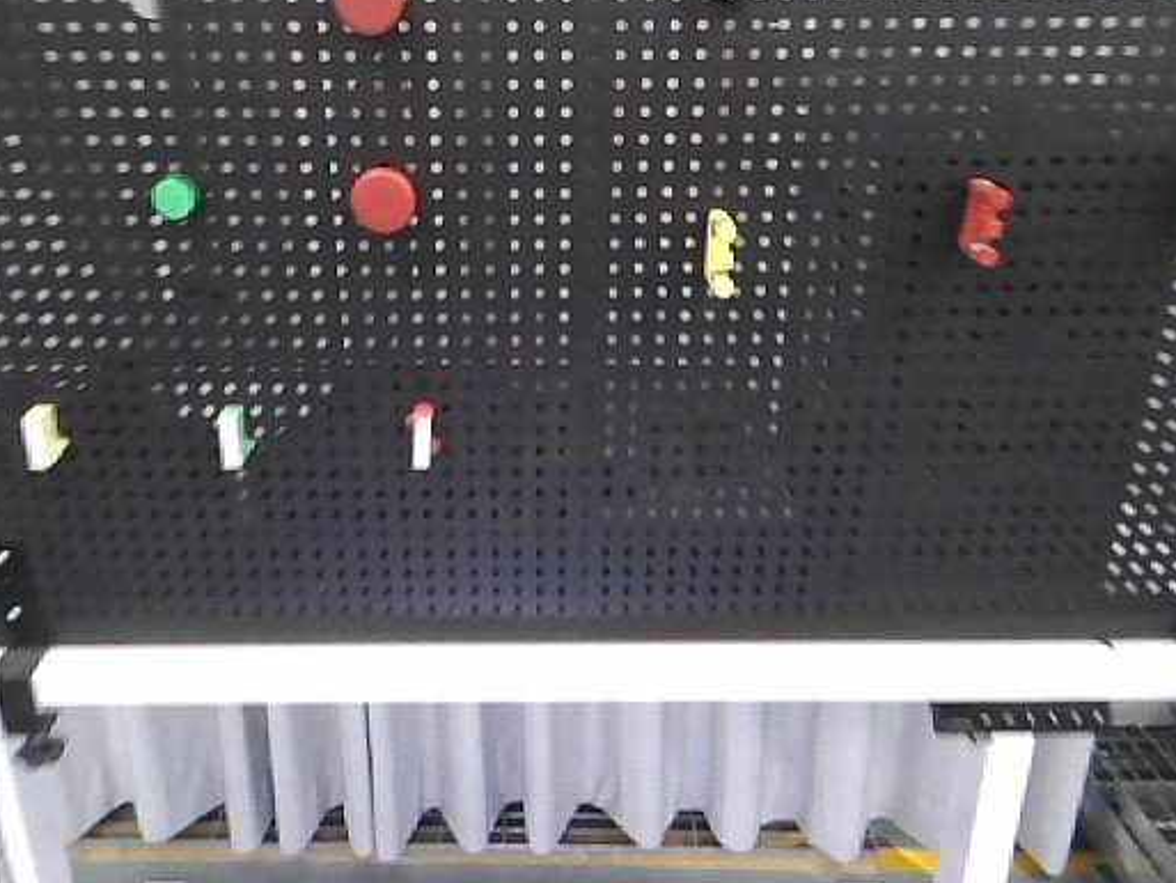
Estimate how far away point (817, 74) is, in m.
0.679
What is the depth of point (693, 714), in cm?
179.3
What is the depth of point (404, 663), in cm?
83.5
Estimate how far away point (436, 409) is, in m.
0.761
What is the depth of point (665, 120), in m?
0.686
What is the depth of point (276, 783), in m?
1.787
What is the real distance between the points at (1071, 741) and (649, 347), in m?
1.258
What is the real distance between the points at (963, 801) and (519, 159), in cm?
89.7
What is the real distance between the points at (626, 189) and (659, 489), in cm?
20.7
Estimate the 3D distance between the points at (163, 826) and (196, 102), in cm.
144.1
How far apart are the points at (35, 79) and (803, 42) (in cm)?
46.1
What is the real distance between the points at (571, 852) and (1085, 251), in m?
1.367
